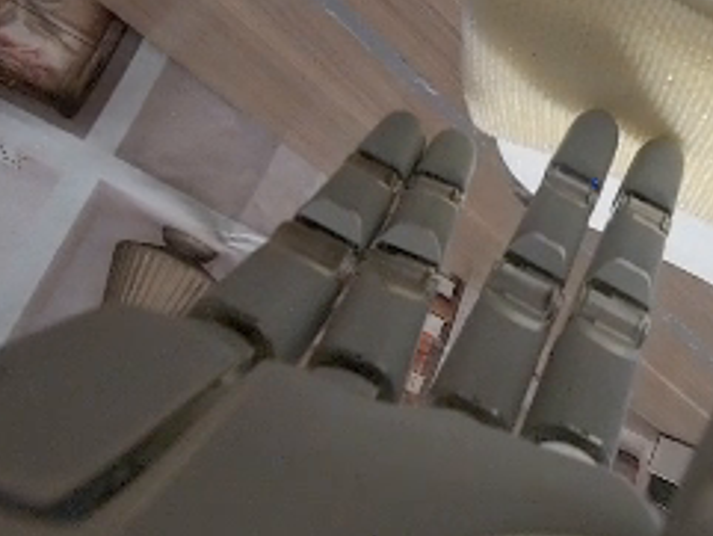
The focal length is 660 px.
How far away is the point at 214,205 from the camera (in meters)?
0.532

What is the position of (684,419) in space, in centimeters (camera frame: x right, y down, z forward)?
(32.5, 14.0, 59.6)

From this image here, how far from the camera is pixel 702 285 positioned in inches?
11.82

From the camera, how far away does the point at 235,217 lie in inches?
21.18

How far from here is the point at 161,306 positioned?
52.4 centimetres

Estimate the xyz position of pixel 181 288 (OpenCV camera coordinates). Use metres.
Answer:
(-0.117, 0.013, 0.529)

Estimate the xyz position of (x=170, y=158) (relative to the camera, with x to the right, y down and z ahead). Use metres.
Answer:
(-0.123, -0.073, 0.519)

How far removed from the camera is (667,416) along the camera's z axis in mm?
628

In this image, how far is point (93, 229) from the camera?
0.510m

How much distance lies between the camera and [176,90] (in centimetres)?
51.7

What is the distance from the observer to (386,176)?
0.433 ft

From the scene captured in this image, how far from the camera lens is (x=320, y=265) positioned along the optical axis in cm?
11.3
